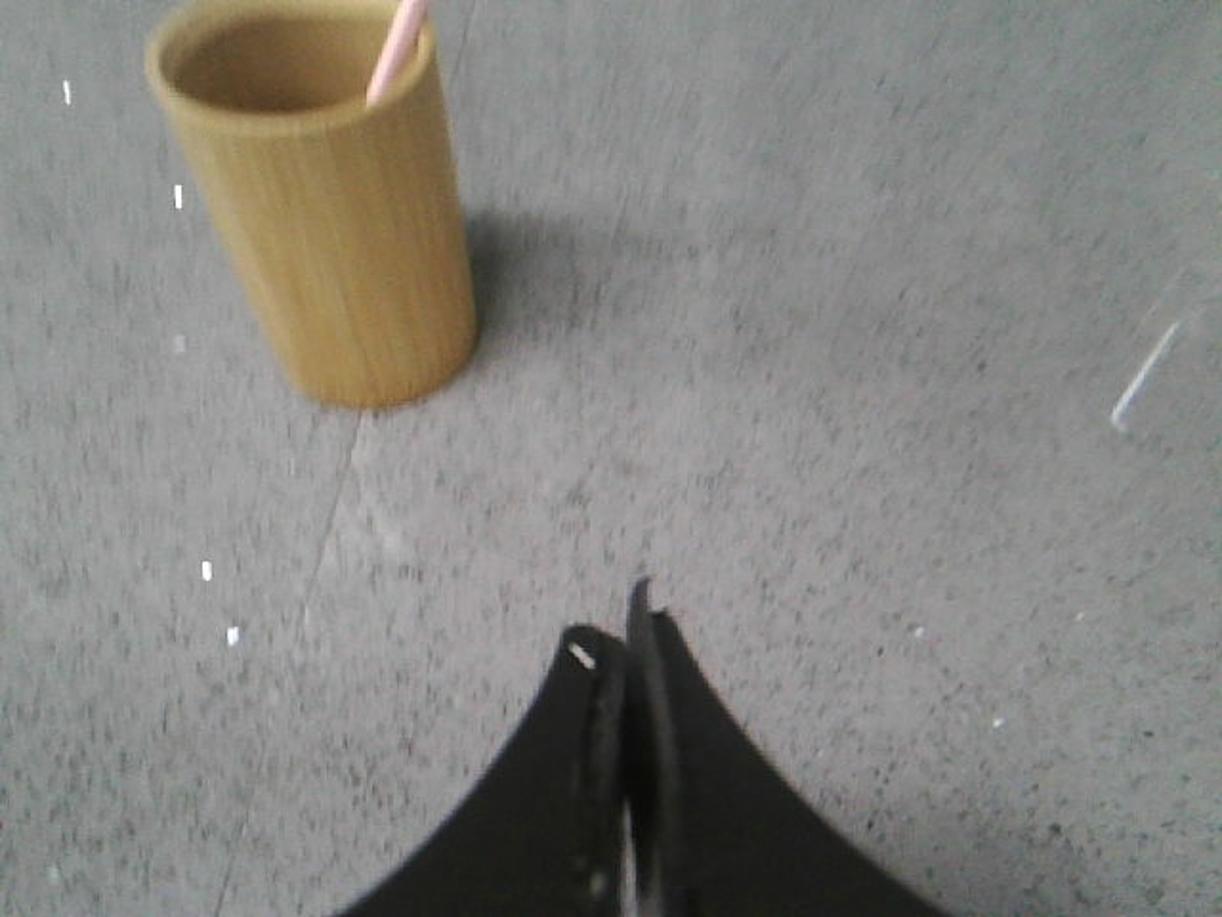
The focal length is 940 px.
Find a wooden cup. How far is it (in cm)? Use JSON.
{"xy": [329, 191], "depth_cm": 27.2}
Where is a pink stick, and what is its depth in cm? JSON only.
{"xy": [388, 58], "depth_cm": 27.8}
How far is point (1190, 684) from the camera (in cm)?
29.6
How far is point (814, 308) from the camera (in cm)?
38.7
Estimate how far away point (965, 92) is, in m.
0.471
